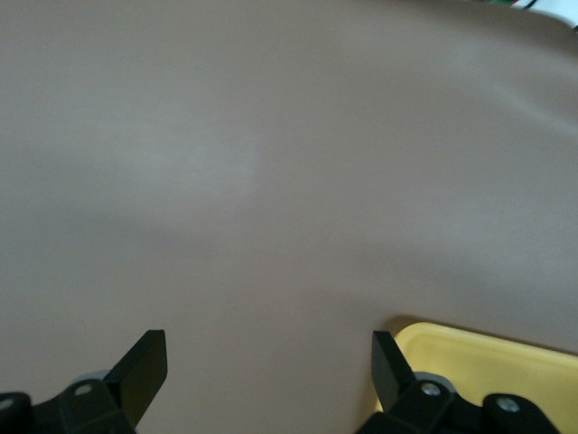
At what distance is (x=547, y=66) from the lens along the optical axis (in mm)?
421

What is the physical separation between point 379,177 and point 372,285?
0.14m

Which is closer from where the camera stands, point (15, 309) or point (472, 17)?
point (472, 17)

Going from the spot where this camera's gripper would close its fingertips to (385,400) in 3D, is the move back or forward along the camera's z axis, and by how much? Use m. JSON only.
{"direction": "back", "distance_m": 0.036}

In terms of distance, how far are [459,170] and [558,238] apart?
14.7 cm

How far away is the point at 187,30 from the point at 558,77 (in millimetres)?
471

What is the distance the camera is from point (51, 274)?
493mm

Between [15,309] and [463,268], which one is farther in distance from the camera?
[15,309]

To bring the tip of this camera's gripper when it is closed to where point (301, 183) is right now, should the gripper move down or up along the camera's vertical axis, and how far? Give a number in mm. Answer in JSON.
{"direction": "up", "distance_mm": 110}

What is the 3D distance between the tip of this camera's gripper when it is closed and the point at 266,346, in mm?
323

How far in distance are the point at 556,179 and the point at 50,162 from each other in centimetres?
66.9

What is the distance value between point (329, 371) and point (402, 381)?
1.236ft

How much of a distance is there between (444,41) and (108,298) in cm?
56.0

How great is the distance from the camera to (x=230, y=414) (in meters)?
0.48

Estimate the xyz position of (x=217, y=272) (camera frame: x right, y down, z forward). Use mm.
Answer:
(-100, 70, 472)

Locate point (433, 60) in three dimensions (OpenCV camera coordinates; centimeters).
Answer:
(17.8, -20.1, 43.5)

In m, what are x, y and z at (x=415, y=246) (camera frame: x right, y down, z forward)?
(0.159, 0.033, 0.447)

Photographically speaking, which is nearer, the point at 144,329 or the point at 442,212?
the point at 442,212

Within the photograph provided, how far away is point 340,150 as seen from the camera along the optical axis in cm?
45.2

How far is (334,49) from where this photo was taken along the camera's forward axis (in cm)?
44.6

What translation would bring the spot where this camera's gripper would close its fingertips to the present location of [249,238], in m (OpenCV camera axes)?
(-0.046, -0.039, 0.302)

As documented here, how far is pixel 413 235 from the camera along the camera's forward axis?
447 mm

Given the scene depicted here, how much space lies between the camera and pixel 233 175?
0.47 metres

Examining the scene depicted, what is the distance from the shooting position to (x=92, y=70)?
0.48m

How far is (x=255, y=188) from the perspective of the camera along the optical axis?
0.46 meters
